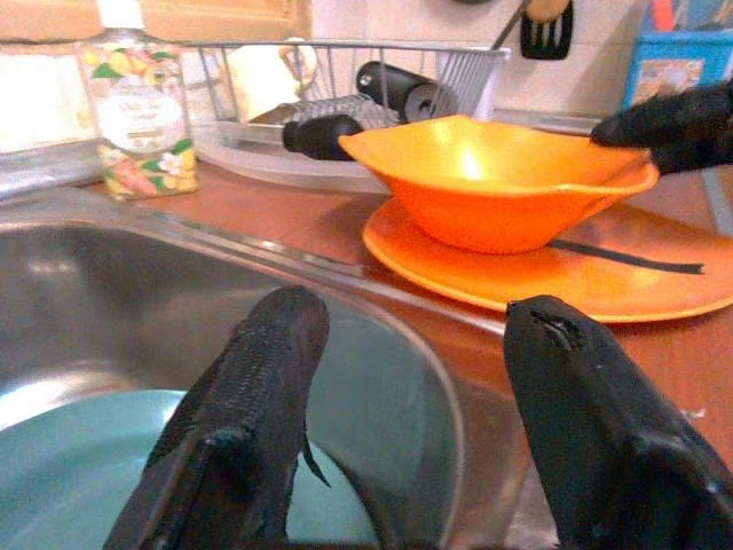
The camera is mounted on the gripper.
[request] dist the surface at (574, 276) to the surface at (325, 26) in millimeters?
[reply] around 652mm
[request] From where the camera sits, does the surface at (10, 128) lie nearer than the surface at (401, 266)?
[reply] no
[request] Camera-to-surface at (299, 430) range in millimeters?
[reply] around 85mm
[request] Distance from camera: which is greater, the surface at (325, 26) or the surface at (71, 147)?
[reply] the surface at (325, 26)
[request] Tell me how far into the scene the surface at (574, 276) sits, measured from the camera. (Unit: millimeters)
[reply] around 270mm
